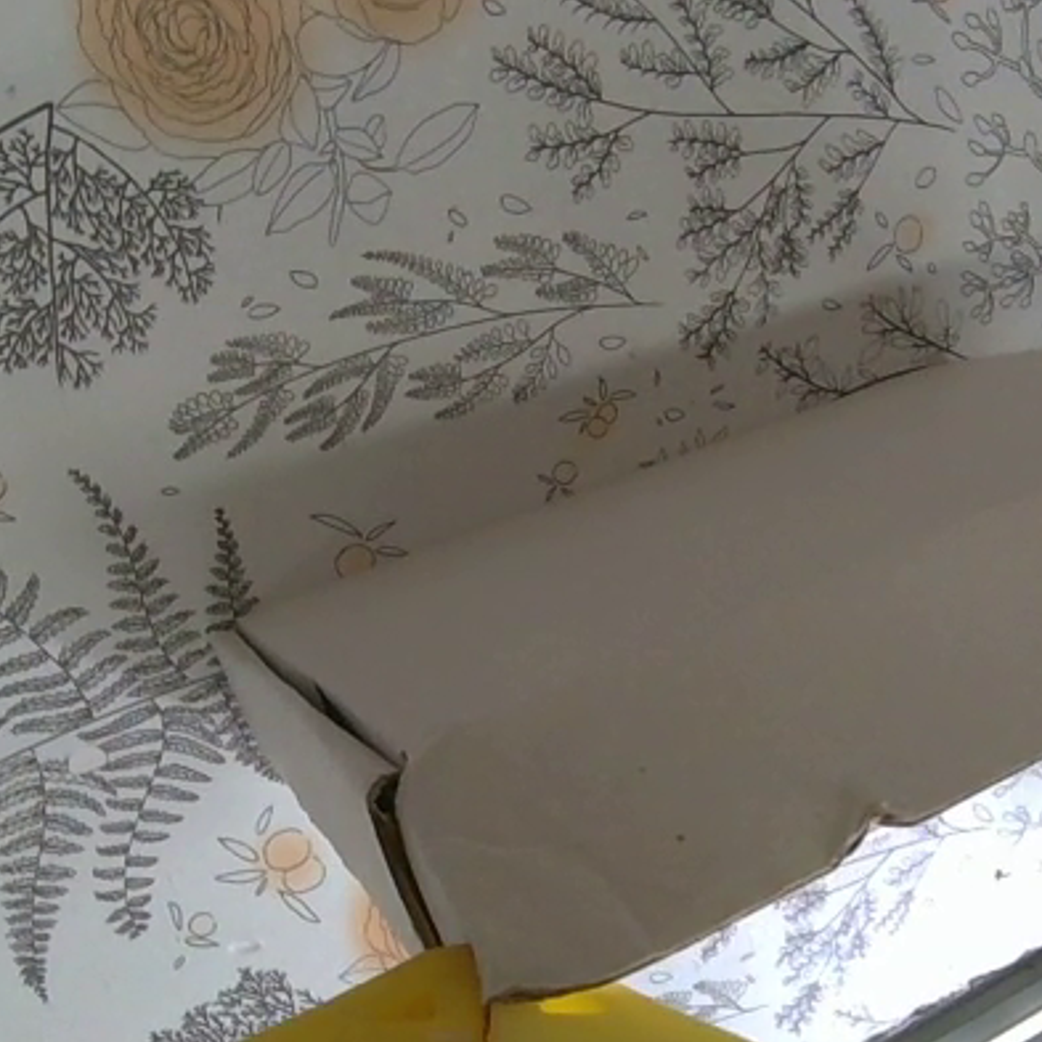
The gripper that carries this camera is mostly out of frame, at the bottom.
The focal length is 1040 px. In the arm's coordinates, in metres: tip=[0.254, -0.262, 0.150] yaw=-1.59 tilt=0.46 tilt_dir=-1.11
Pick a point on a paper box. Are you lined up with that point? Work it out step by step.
Paper box: pixel (581, 730)
Going straight down, the gripper lands at: (276, 725)
Offset right in the image ~ 0.022 m
Offset up in the image ~ 0.016 m
Image right, in the arm's axes = (cos(yaw), sin(yaw)) = (cos(-1.59), sin(-1.59)) = (-0.019, -1.000)
Image up, in the arm's axes = (-sin(yaw), cos(yaw)) = (1.000, -0.019)
Move = offset right * image right + offset up * image up = 0.022 * (-0.019, -1.000) + 0.016 * (1.000, -0.019) = (0.016, -0.022) m
Target = tip + move = (0.254, -0.262) + (0.016, -0.022) = (0.270, -0.284) m
Length of the move = sqrt(0.016**2 + (-0.022)**2) = 0.027 m
Lined up (within 0.02 m)? 0.027 >= 0.02, so no
